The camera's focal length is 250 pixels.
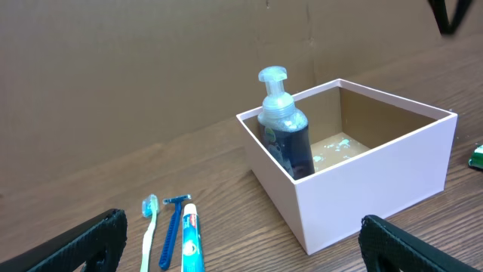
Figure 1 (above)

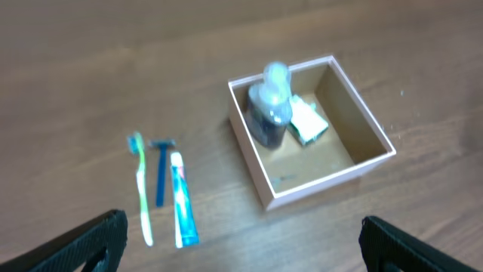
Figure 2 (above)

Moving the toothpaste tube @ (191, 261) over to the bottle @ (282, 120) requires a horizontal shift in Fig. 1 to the right.
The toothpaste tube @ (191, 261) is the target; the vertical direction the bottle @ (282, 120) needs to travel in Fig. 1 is down.
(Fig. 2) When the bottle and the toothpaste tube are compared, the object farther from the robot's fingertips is the toothpaste tube.
